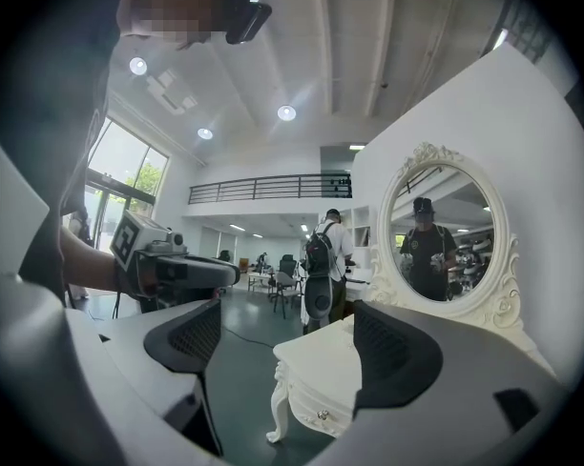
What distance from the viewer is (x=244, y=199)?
4195mm

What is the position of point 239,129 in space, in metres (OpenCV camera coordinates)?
(-1.666, -3.341, 3.855)

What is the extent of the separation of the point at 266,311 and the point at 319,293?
1.653 m

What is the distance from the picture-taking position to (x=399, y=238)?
1.951 ft

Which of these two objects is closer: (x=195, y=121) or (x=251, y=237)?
(x=195, y=121)

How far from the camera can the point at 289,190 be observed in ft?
13.462

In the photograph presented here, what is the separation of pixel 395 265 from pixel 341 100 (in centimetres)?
526.0

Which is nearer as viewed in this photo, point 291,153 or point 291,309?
point 291,309

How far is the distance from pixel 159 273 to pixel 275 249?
213.72 inches

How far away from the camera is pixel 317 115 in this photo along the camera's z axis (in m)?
3.665

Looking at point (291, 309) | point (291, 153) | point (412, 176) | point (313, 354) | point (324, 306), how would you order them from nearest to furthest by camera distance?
1. point (313, 354)
2. point (412, 176)
3. point (324, 306)
4. point (291, 309)
5. point (291, 153)

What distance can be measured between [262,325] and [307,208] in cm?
297.9

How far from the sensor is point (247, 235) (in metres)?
5.780

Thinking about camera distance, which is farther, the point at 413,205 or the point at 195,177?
the point at 195,177

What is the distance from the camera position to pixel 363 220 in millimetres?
1995

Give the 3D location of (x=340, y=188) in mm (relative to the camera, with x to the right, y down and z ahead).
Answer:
(1379, -1278, 3893)

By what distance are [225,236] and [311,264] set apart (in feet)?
17.045

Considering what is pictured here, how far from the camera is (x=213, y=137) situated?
12.980ft

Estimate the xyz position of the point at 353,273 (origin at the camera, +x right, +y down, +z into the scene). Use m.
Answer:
(1.017, 0.666, 2.242)

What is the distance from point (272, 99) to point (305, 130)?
1417 mm

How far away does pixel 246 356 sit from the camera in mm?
1201

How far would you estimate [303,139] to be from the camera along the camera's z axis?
433.3 cm

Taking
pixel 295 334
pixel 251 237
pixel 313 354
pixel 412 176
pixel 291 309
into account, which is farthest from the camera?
pixel 251 237
